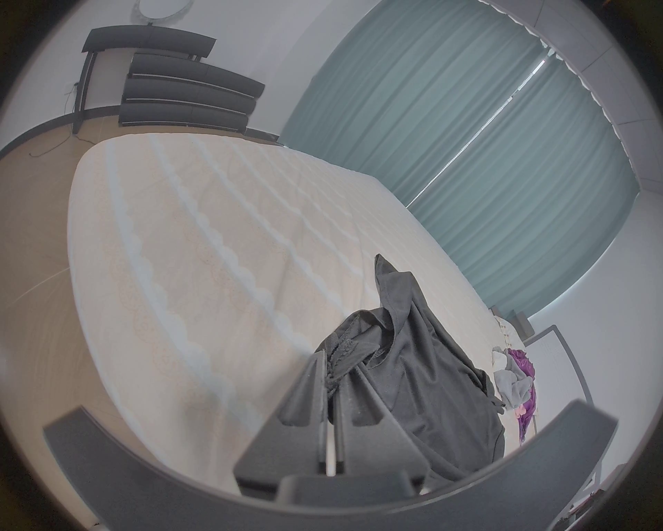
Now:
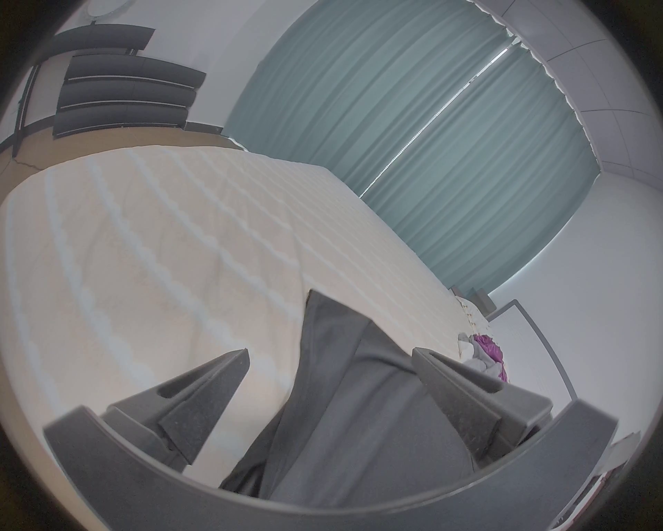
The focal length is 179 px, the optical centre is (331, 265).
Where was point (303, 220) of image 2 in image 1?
[360, 214]
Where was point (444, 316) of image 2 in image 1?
[480, 327]
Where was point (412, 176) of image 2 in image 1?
[457, 190]
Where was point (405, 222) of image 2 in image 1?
[449, 236]
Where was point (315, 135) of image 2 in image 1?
[365, 148]
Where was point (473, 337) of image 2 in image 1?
[508, 350]
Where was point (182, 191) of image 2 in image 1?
[271, 174]
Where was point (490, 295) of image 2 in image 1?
[530, 319]
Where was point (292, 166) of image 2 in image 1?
[347, 172]
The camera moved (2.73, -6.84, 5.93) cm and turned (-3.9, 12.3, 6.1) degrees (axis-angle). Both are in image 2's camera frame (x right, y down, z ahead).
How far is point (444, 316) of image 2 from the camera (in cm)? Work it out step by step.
Same point in image 1: (480, 327)
Lens distortion: too large to triangulate
Estimated depth ≈ 70.1 cm
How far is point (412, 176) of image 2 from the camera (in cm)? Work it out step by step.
Same point in image 1: (457, 190)
Lens distortion: too large to triangulate
Estimated depth ≈ 128.3 cm
